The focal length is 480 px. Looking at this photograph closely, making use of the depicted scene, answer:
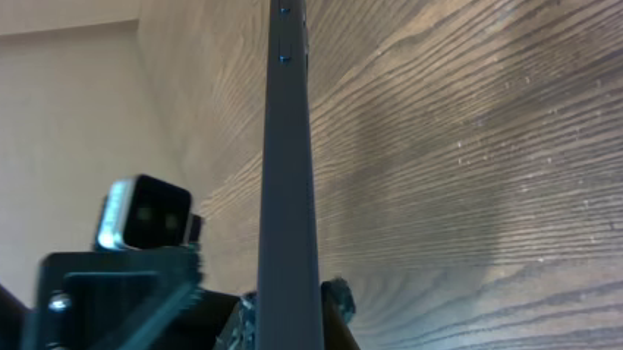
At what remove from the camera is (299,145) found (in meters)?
0.091

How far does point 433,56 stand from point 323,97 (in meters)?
0.140

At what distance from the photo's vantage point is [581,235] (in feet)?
0.809

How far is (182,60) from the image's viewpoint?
746 mm

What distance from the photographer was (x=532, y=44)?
0.236 metres

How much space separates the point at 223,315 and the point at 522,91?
0.200m

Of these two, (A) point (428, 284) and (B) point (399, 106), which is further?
(A) point (428, 284)

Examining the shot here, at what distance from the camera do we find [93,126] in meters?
0.900

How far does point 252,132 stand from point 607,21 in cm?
42.4

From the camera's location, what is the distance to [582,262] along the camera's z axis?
0.823 ft

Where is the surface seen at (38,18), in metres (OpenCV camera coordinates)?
(-0.475, -0.273, 0.802)

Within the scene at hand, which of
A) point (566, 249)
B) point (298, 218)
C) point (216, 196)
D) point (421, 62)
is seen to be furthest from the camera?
point (216, 196)

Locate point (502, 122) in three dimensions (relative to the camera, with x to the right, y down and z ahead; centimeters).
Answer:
(10.7, -3.0, 26.7)

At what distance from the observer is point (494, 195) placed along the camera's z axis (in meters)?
0.287

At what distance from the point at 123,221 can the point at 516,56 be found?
22.6 centimetres

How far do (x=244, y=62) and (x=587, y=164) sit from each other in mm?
393

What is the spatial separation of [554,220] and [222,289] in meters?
0.777

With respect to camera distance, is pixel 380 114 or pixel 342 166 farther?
pixel 342 166

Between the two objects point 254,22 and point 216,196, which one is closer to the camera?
point 254,22

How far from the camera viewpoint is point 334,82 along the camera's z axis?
39.5cm

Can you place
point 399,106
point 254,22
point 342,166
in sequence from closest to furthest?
point 399,106, point 342,166, point 254,22

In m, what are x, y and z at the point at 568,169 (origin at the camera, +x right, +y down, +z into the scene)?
(0.129, -0.003, 0.241)

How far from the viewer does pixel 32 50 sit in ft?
2.905
